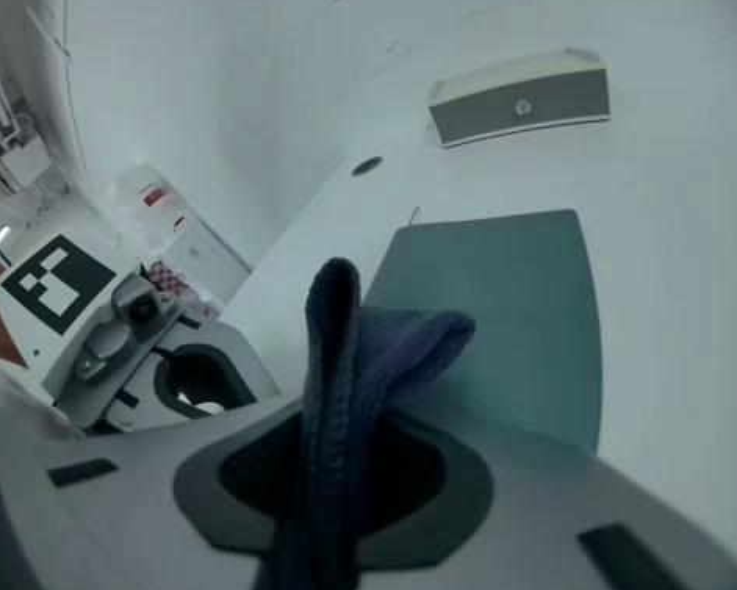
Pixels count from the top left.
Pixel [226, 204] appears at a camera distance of 33.5 in.
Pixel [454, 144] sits 11.7 in from the camera.
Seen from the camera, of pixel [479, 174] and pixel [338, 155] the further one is pixel [338, 155].
